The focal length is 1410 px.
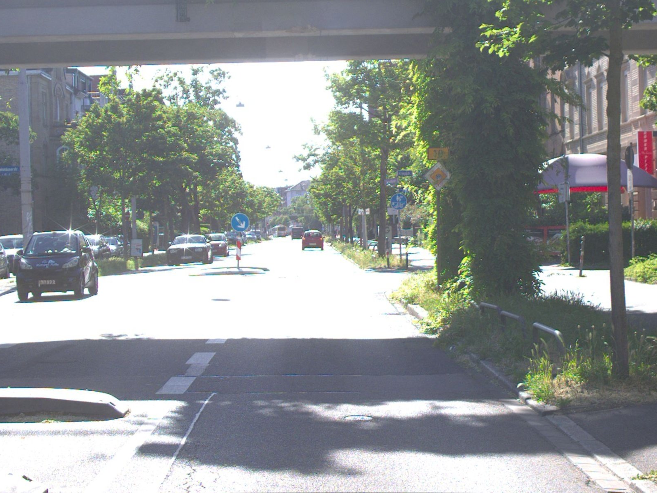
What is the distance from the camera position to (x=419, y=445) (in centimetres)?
982

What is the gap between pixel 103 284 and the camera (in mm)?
33172

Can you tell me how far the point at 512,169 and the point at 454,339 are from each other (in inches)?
165

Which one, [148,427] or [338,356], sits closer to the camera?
[148,427]

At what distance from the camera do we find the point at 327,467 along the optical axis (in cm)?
901

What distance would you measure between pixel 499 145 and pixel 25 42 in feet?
25.6

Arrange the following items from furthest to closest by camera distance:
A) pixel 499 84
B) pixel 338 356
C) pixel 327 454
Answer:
pixel 499 84
pixel 338 356
pixel 327 454

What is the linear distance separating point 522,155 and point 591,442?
11.7m

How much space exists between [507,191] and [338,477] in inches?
522

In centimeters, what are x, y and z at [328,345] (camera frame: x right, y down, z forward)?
(1, 130, 1873)

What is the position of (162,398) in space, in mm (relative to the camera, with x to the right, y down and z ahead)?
(-1498, 1364, 12742)

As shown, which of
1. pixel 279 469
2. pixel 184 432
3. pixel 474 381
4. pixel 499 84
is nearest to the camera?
pixel 279 469

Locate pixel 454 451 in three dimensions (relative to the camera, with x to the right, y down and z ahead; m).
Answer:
(0.86, 1.39, 9.58)

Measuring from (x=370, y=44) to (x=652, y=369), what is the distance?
1519cm

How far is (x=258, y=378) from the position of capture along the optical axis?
14580mm

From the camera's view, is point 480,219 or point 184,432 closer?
point 184,432

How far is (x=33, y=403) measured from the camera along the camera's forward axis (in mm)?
11270

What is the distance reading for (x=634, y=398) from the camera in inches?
446

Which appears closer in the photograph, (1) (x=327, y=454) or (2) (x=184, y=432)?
(1) (x=327, y=454)

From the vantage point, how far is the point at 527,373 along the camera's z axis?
13.6 m

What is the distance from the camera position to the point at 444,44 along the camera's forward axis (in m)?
22.4

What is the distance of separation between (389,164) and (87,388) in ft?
171

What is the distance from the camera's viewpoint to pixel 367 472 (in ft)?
28.9
